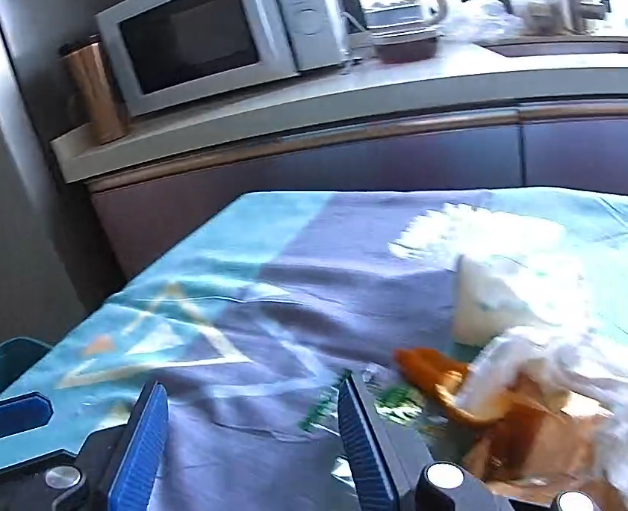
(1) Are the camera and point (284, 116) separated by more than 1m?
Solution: No.
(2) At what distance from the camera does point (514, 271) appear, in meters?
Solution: Roughly 0.249m.
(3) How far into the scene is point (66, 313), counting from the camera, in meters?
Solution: Roughly 0.787m.
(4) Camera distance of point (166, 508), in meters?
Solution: Roughly 0.199m.
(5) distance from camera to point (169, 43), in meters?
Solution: Roughly 0.795m.
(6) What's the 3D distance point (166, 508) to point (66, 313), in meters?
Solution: Roughly 0.713m.
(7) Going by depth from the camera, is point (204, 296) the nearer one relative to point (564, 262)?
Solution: No.
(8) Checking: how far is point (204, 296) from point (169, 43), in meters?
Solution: Roughly 0.645m.
